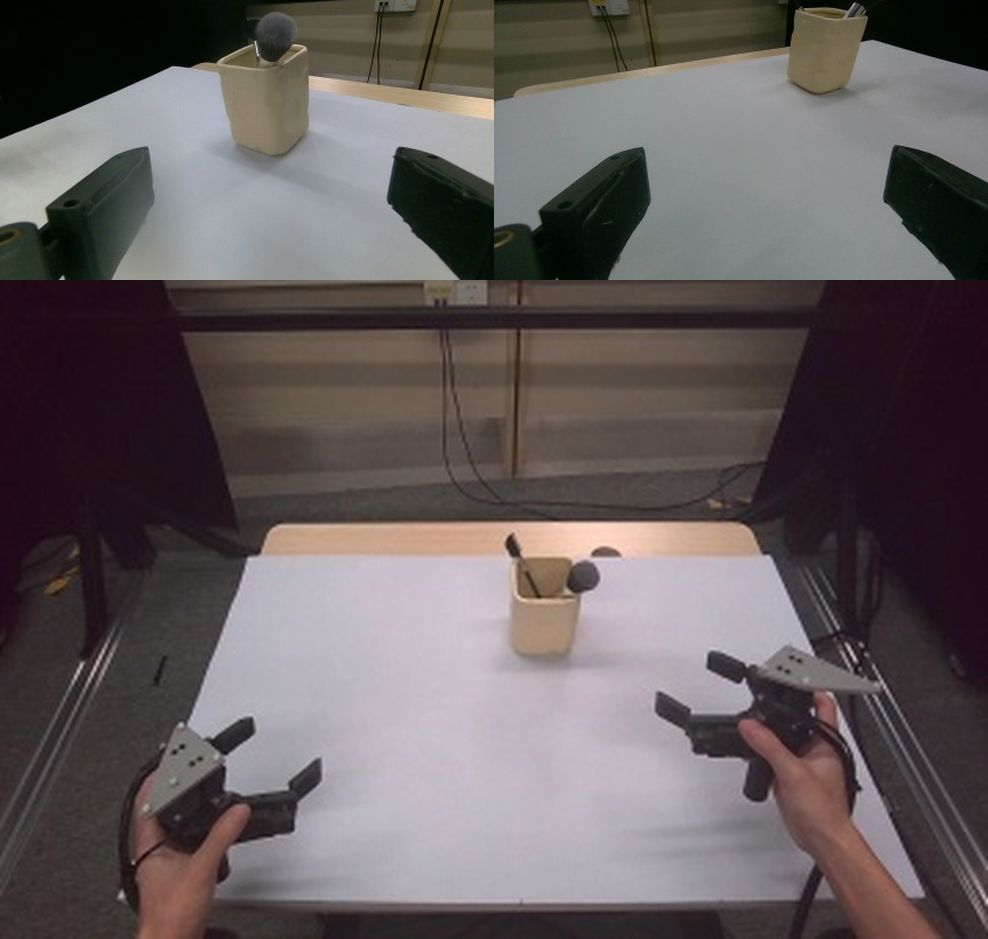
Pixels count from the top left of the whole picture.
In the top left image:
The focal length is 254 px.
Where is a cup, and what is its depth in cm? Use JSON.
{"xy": [265, 101], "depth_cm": 25.2}
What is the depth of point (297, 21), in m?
1.499
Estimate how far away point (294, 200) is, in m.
0.242
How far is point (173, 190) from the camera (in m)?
0.278
